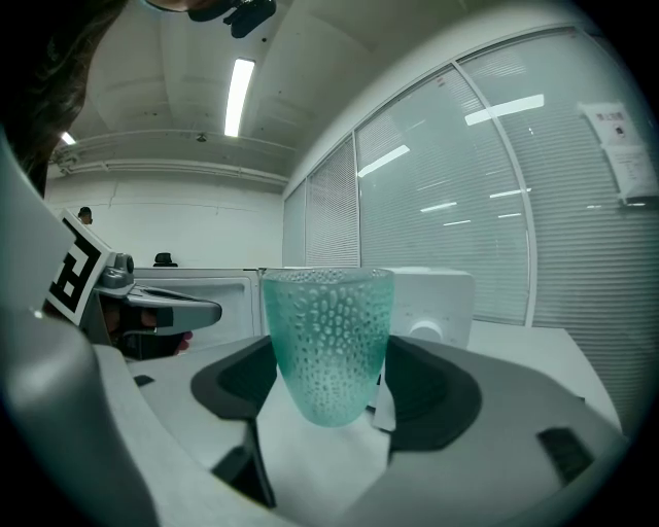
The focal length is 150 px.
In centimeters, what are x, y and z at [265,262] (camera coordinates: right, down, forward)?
(-126.6, 1.8, 293.1)

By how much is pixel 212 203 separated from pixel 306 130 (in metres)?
2.17

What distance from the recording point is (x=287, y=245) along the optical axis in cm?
274.0

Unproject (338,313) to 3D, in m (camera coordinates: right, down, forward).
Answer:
(0.003, 0.019, 0.057)

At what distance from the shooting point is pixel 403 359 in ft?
0.21

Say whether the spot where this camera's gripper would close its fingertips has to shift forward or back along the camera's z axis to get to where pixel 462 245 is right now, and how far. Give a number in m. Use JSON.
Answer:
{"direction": "forward", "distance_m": 0.528}

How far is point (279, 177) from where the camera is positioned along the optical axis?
106.61 inches

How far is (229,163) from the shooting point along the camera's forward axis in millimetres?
2331

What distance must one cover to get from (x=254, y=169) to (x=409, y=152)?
9.325 ft

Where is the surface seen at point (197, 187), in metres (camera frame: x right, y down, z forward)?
(-2.513, -1.413, 2.262)

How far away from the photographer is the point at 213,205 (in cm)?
245.3

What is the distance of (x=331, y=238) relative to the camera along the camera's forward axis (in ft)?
5.25

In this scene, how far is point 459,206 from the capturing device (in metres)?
0.63

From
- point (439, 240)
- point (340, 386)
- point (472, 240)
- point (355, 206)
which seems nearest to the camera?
point (340, 386)

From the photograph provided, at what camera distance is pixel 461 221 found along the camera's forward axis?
0.63m

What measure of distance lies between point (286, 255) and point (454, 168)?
261.1cm

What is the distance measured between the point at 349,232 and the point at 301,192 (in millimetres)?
1396

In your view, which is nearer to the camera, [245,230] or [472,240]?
[472,240]

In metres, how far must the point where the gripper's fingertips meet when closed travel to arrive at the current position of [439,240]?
0.89

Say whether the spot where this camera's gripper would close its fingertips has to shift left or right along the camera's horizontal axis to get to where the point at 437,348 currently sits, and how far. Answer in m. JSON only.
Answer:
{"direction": "right", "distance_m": 0.054}

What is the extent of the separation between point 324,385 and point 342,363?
0.054 feet

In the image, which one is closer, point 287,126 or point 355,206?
point 355,206

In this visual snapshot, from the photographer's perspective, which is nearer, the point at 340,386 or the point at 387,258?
the point at 340,386

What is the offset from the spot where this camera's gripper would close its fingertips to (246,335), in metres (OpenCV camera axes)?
(-0.210, 0.138, 0.252)

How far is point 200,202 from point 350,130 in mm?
2833

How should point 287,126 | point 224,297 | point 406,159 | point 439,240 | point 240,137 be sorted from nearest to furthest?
point 224,297
point 439,240
point 406,159
point 240,137
point 287,126

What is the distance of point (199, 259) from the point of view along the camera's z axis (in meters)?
2.33
